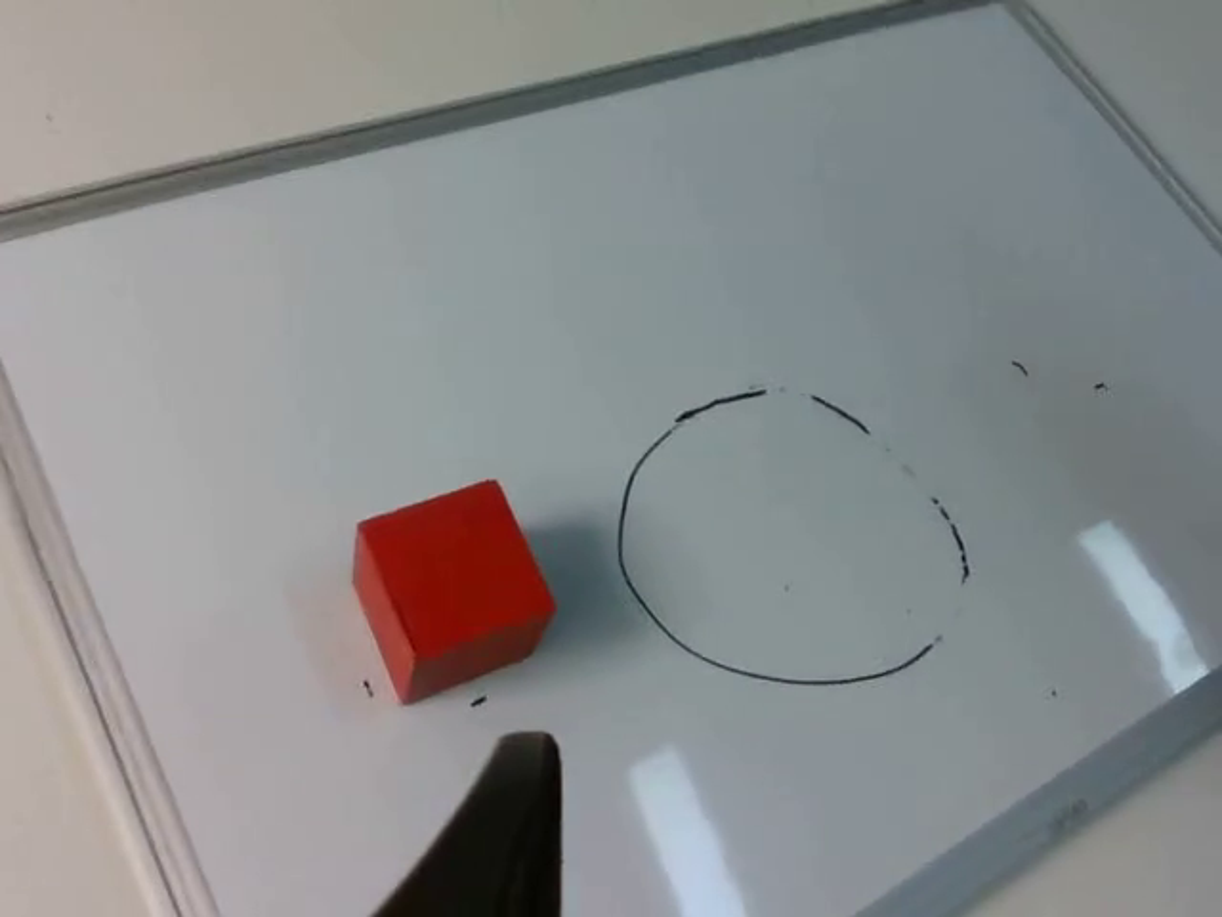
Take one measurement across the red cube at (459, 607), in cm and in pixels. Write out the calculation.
Actual span ~ 6.3 cm
Edges: (419, 503), (484, 672)
Apparent span = sqrt((484 - 419)**2 + (672 - 503)**2) = 181 px
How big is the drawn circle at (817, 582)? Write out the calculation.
Actual span ~ 13.4 cm
Edges: (665, 430), (904, 669)
Apparent span = sqrt((904 - 665)**2 + (669 - 430)**2) = 338 px
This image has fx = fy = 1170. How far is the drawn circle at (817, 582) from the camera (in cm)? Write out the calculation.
Depth = focal length * actual span / apparent span = 1170 * 13.4 / 338 = 46.4 cm
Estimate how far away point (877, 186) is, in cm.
59.3
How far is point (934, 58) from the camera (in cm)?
65.8
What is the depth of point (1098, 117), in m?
0.666
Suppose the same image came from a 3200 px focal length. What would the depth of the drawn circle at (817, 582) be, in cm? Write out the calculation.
Depth = focal length * actual span / apparent span = 3200 * 13.4 / 338 = 126.9 cm
